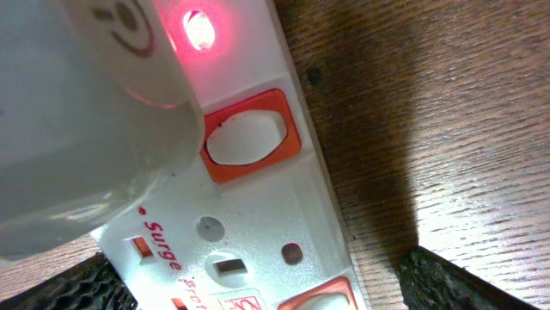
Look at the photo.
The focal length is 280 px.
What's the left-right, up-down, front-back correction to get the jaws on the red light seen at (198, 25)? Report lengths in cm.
The red light seen at (198, 25) is 1 cm left, 7 cm up and 1 cm back.
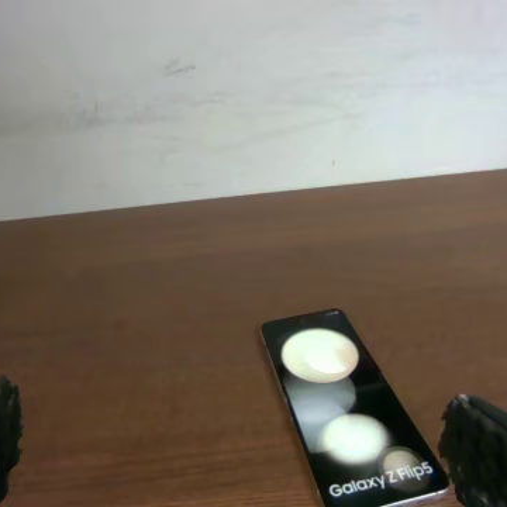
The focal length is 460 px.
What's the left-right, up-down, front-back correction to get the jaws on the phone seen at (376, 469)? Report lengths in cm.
The phone is 8 cm right, 15 cm down and 11 cm forward.
